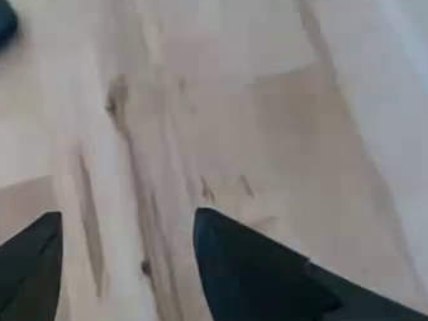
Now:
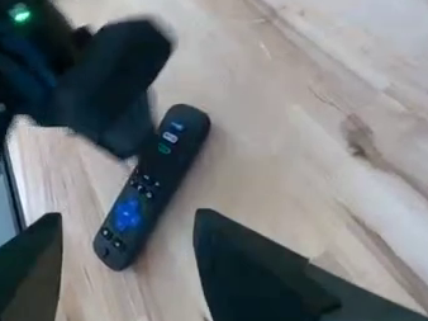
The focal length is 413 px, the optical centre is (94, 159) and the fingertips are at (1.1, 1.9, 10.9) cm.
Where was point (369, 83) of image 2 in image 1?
[149, 54]
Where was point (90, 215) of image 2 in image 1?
out of view
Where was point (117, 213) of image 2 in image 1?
out of view
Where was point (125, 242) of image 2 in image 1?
out of view
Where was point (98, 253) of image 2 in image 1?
out of view
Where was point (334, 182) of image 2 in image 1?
[83, 124]
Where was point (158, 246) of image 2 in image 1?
out of view
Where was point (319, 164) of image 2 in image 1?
[80, 105]
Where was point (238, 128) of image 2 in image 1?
[39, 43]
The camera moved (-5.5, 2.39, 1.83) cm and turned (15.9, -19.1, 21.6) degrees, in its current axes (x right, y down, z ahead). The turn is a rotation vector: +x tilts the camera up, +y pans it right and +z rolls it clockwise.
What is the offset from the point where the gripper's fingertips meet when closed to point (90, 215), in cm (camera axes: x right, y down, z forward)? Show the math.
In image 1: out of view, so can't triangulate
Estimated depth ≈ 37.3 cm
Right of the camera = (x - centre x) * depth / focal length = (90 - 94) * 37.3 / 413 = -0.4 cm
Down from the camera = (y - centre y) * depth / focal length = (215 - 159) * 37.3 / 413 = 5.1 cm
From the fingertips = (right, down, depth) - fingertips = (-0.4, 5.1, 37.3) - (1.1, 1.9, 10.9) = (-1.5, 3.2, 26.4) cm
Would closing now pinch that exact spot? no
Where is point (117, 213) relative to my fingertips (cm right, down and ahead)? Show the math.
In image 1: out of view, so can't triangulate
Estimated depth ≈ 32.4 cm
Right of the camera = (x - centre x) * depth / focal length = (117 - 94) * 32.4 / 413 = 1.8 cm
Down from the camera = (y - centre y) * depth / focal length = (213 - 159) * 32.4 / 413 = 4.2 cm
From the fingertips = (right, down, depth) - fingertips = (1.8, 4.2, 32.4) - (1.1, 1.9, 10.9) = (0.7, 2.3, 21.5) cm
Would closing now pinch that exact spot? no
